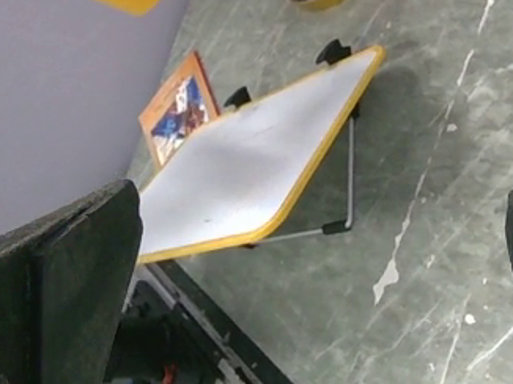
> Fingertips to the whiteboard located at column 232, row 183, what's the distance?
349 mm
